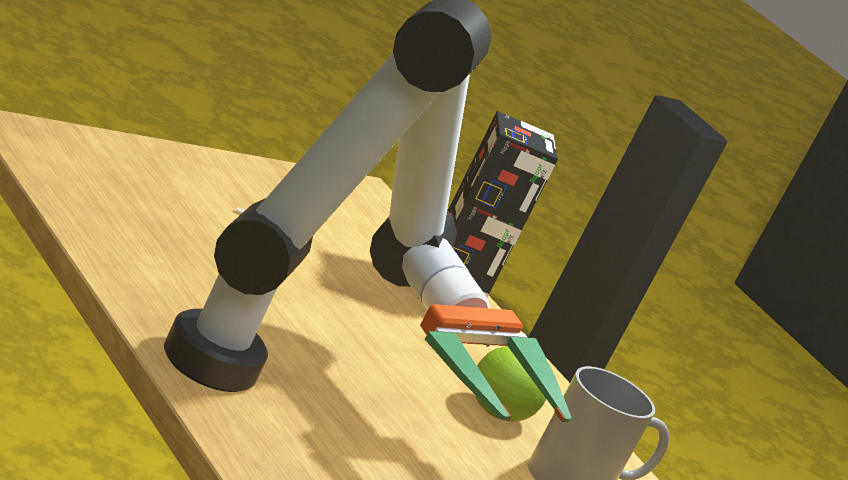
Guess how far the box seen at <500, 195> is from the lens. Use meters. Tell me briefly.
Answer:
About 2.21 m.
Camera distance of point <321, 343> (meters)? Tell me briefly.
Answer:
2.06 m, roughly.
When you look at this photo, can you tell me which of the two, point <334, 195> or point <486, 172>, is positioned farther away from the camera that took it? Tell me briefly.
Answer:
That would be point <486, 172>.
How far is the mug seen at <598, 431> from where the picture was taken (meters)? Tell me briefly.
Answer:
Approximately 1.96 m.
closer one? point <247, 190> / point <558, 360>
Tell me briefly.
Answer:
Should be point <247, 190>.
